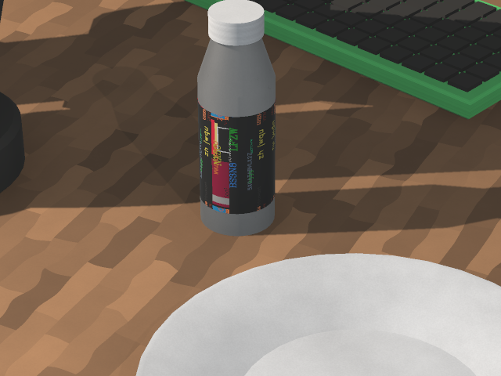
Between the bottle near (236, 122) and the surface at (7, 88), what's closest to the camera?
The bottle near (236, 122)
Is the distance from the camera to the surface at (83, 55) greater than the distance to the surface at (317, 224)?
Yep
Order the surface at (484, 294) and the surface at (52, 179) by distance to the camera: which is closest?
The surface at (484, 294)
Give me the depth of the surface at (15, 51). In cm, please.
Roughly 105.3 cm
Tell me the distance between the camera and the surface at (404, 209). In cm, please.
Roughly 88.1 cm
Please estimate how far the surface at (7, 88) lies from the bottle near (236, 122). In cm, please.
Roughly 24.6 cm
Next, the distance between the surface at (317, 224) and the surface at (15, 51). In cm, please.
Roughly 29.8 cm
